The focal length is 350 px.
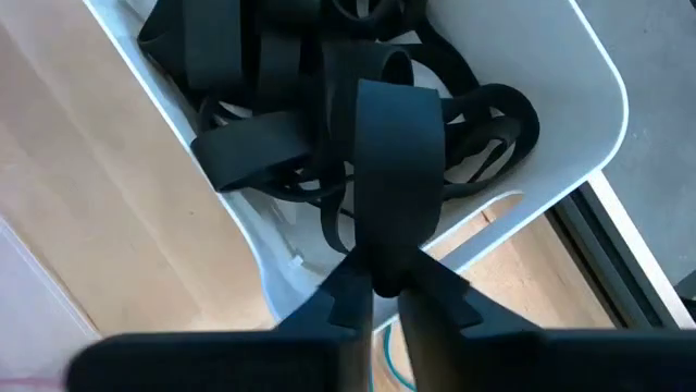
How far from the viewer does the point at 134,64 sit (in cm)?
12.7

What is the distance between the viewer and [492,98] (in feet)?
0.501

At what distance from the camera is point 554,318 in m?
0.202

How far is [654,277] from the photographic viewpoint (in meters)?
0.194

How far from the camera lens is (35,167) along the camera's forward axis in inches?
6.87

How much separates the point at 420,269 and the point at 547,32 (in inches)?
4.04

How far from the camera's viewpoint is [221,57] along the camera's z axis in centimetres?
12.7

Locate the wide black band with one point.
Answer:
[380,261]

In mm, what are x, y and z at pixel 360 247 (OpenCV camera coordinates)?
(2, 13, 93)

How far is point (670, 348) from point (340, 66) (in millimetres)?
120

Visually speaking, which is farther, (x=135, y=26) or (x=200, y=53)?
(x=135, y=26)

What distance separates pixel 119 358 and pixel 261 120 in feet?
0.354

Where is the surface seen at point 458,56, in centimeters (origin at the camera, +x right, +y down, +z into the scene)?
(5.1, -6.9, 17.2)

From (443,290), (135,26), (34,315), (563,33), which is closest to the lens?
(443,290)

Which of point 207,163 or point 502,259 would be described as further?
point 502,259

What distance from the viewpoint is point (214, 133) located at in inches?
4.85

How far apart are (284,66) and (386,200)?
0.276ft

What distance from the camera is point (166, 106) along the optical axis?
5.08 inches
